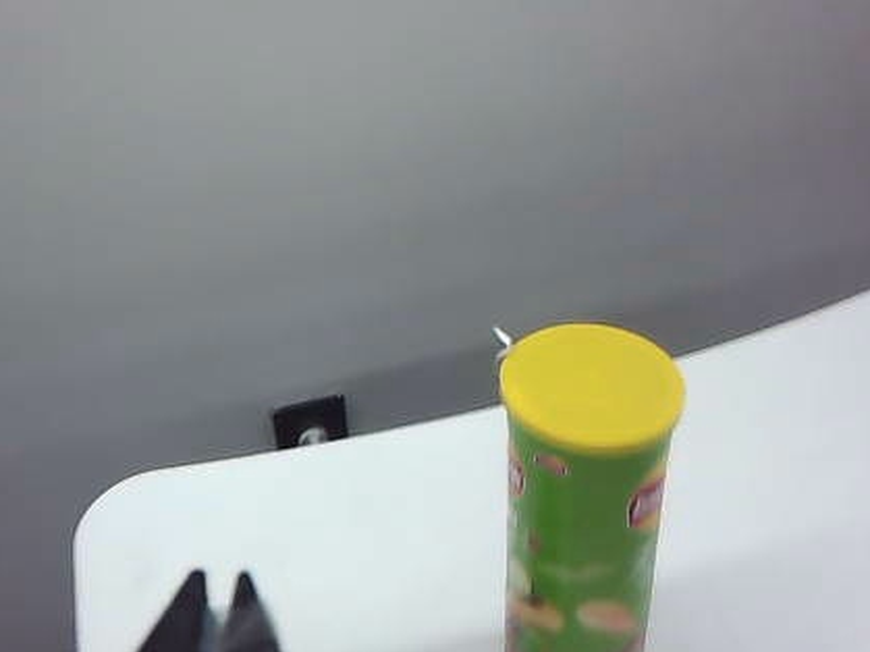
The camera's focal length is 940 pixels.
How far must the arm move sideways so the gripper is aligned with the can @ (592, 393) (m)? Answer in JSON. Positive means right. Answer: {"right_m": 0.118}
